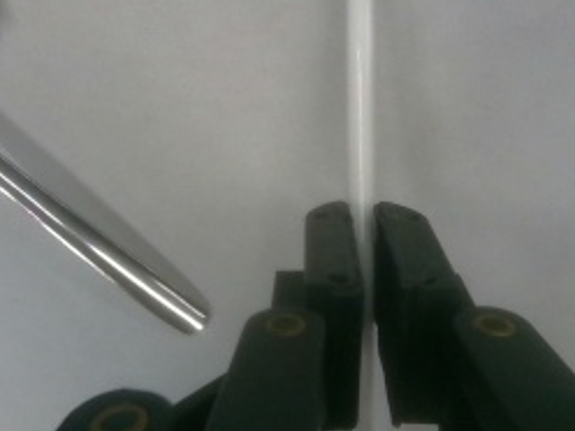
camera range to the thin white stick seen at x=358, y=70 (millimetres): 131
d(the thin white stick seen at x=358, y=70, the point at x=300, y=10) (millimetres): 22
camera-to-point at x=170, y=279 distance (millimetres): 139
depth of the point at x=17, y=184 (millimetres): 143
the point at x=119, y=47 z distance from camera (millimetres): 139
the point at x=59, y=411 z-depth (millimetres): 144
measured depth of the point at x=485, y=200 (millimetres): 128
